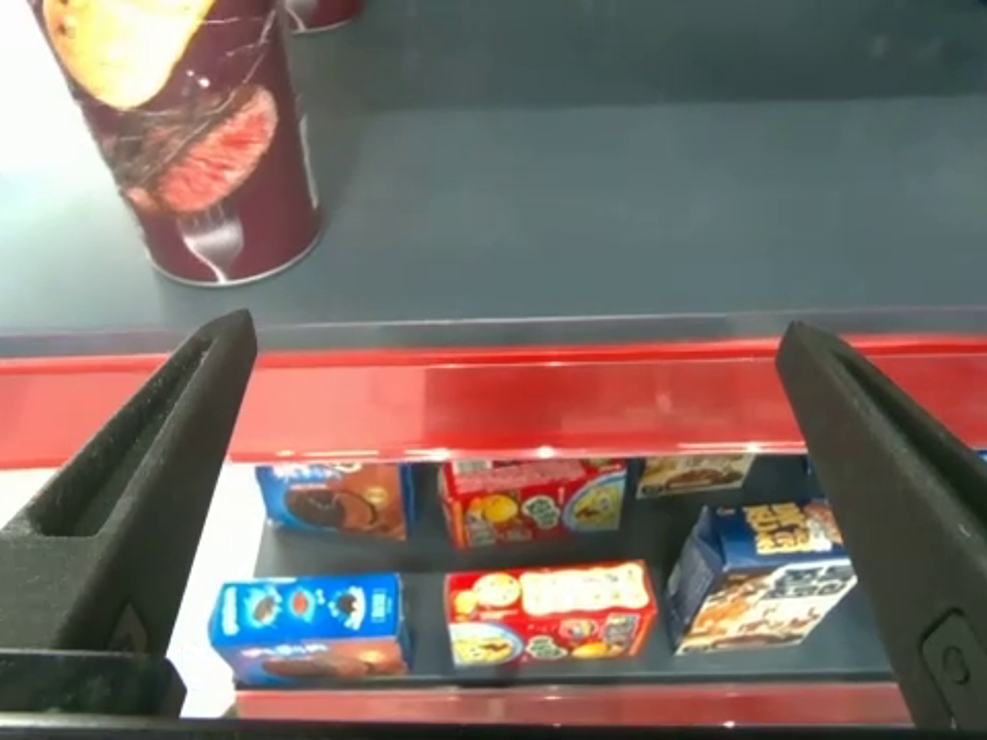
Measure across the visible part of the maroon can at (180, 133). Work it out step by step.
True span ≈ 6.2 cm
Opposite edges: (99, 147), (302, 114)
Apparent span = √((302 - 99)² + (147 - 114)²) = 206 px
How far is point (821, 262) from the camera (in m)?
0.234
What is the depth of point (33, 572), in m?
0.074
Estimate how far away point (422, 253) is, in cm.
24.2
